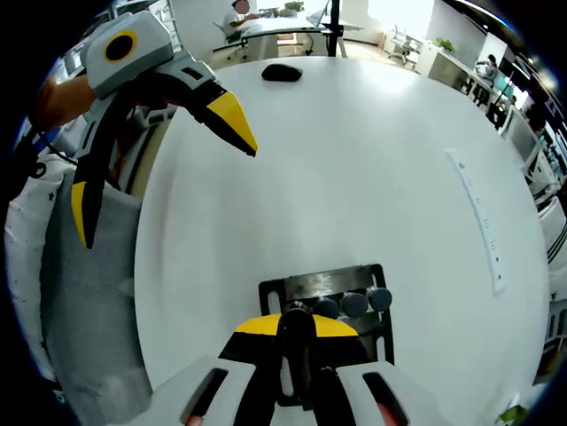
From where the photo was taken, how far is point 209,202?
0.755 feet

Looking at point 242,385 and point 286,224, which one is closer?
point 242,385

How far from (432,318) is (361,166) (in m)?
0.23

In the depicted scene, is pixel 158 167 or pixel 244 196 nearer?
pixel 244 196

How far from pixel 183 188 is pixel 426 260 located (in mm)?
351

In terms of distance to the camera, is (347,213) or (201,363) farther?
(347,213)

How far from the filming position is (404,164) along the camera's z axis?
248mm

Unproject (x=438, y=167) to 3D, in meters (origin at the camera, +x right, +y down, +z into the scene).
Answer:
(0.260, -0.107, 0.249)

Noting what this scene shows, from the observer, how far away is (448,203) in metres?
0.22

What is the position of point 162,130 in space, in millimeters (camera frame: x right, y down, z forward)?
(-1257, -934, 1322)

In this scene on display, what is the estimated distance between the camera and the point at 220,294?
0.19m

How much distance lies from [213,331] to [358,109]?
42.3cm

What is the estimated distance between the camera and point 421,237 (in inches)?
8.16

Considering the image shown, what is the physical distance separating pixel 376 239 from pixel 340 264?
56 mm

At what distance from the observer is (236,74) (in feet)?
1.22

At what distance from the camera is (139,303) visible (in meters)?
0.18

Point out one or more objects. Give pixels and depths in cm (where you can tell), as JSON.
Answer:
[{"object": "vise", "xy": [323, 288], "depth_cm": 14.9}, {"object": "capped vials", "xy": [354, 302], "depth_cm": 12.4}, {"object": "dark stopper", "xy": [298, 322]}]

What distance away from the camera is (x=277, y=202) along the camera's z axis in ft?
0.74
